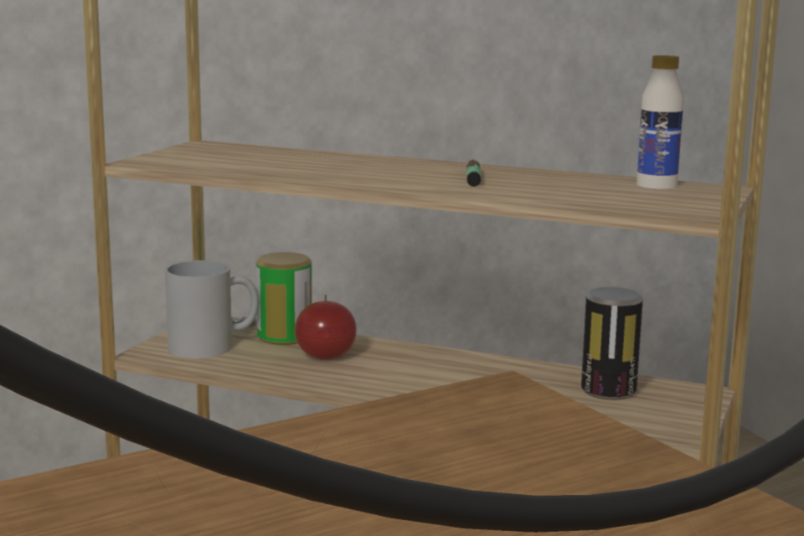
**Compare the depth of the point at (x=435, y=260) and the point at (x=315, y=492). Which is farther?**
That would be the point at (x=435, y=260).

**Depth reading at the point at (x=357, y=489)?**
29 cm from the camera.

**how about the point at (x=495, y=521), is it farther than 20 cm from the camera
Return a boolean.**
True

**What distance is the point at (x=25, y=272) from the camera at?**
Depth: 259 cm.

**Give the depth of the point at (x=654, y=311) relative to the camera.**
Roughly 327 cm from the viewpoint.

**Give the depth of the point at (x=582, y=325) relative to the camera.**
About 319 cm.

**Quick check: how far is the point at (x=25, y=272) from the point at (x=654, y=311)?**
It's about 163 cm.

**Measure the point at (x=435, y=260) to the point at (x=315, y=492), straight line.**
About 269 cm apart.

